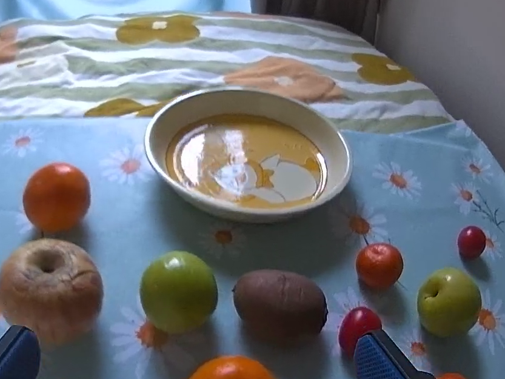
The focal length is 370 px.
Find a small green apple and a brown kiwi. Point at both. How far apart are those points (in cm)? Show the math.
Small green apple: pixel (448, 301), depth ~ 22.2 cm
Brown kiwi: pixel (280, 305), depth ~ 23.1 cm
Gap in the image plane ~ 12.9 cm
Depth gap = 23.1 - 22.2 = 0.9 cm
Total distance = sqrt(gap in the image plane**2 + depth gap**2) = sqrt(12.9**2 + 0.9**2) = 12.9 cm
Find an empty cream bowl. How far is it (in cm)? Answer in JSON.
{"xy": [341, 156], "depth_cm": 34.9}
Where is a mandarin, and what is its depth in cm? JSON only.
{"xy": [379, 266], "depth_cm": 26.1}
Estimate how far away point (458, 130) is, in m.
0.447
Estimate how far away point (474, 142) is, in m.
0.426
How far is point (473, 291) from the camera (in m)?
0.223
